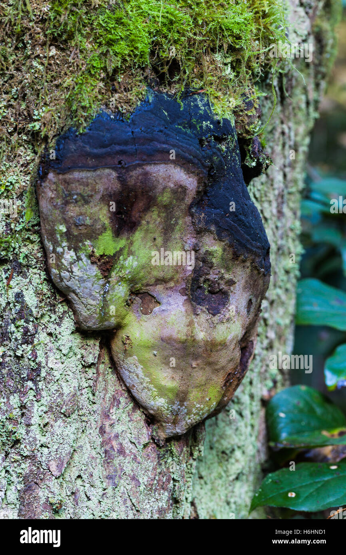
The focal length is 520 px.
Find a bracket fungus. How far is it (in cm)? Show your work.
Location: (159, 252)
Edges: (131, 116), (197, 421)
Apparent size = sqrt((197 - 131)^2 + (421 - 116)^2) = 312 px
Real size: about 22.0 cm
Depth = focal length * real size / apparent size = 520 * 22.0 / 312 = 36.7 cm
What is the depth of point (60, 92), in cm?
35.0
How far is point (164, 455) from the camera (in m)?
0.402
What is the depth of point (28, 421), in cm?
36.1
